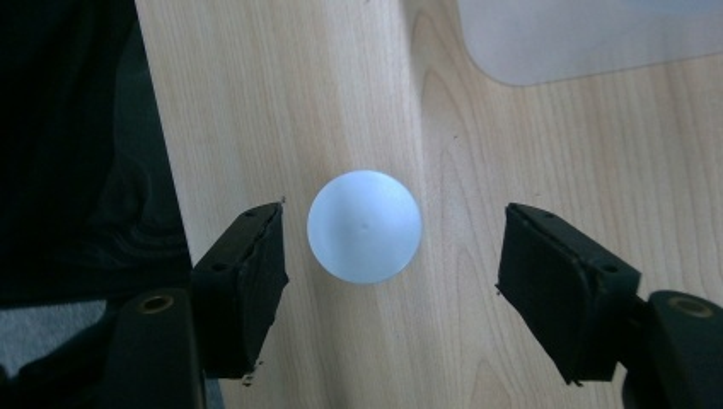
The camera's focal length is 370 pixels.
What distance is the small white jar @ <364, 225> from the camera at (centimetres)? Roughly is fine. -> 13 cm
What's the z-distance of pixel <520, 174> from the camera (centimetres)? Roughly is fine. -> 18 cm
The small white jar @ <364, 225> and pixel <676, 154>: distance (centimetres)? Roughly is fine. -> 17 cm
